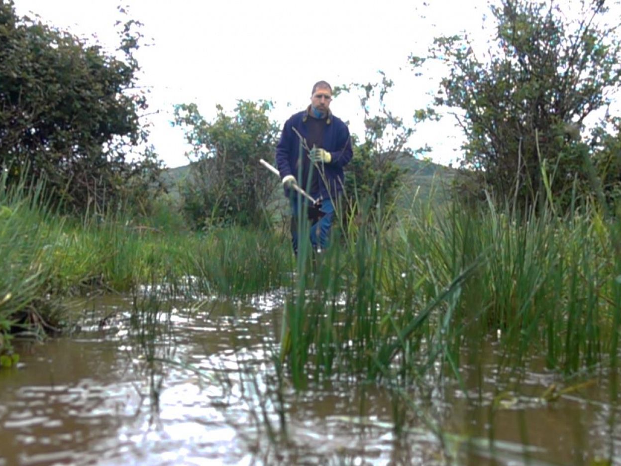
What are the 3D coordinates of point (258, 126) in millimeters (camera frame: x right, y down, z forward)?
(-1096, -2252, 16175)

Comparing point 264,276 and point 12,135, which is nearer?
point 264,276

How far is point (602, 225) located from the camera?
3387 millimetres

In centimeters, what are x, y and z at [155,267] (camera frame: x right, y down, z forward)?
(-100, 22, 494)

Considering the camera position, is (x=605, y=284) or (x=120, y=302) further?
(x=120, y=302)

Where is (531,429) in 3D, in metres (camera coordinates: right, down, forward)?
(0.53, 0.48, 1.83)

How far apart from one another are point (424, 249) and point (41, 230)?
1793 mm

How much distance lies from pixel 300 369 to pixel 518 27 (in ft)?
28.0

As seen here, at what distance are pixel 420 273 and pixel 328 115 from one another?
324 centimetres

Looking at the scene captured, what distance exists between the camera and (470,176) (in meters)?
8.64

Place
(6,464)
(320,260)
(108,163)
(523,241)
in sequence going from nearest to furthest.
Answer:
(6,464), (320,260), (523,241), (108,163)

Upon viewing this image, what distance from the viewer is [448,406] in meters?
1.98

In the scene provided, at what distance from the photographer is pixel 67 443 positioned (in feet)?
5.56

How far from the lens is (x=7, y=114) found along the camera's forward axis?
27.4 ft

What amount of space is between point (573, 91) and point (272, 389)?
28.0ft

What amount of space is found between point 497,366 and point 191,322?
167 centimetres

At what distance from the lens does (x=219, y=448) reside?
1668 millimetres

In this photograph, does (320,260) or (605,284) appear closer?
(320,260)

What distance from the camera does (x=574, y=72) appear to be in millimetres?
9704

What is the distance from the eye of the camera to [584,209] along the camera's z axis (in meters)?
4.25

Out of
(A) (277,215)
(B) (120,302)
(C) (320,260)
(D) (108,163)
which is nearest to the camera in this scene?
(C) (320,260)

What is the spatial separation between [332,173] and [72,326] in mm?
3510

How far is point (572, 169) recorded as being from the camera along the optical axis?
8946 mm
